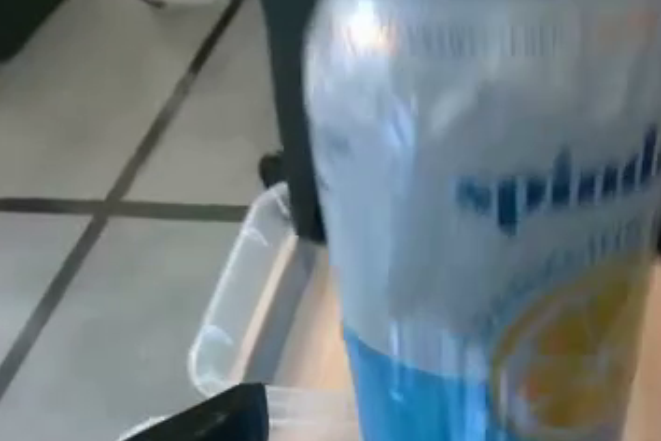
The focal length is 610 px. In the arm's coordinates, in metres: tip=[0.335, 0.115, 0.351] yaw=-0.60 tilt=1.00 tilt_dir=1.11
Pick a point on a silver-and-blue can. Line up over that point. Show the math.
Silver-and-blue can: pixel (493, 284)
Going straight down, the gripper lands at: (481, 424)
Error right in the picture ~ 0.007 m
Error up in the picture ~ 0.011 m
Picture right, in the arm's axes = (cos(yaw), sin(yaw)) = (cos(-0.60), sin(-0.60)) = (0.825, -0.565)
Picture up, in the arm's axes = (-sin(yaw), cos(yaw)) = (0.565, 0.825)
Move = error right * picture right + error up * picture up = 0.007 * (0.825, -0.565) + 0.011 * (0.565, 0.825) = (0.012, 0.005) m
Goal = tip + move = (0.335, 0.115) + (0.012, 0.005) = (0.347, 0.120) m
Distance to move = sqrt(0.012**2 + 0.005**2) = 0.013 m
Lined up before the move (within 0.02 m)? 0.013 < 0.02, so yes
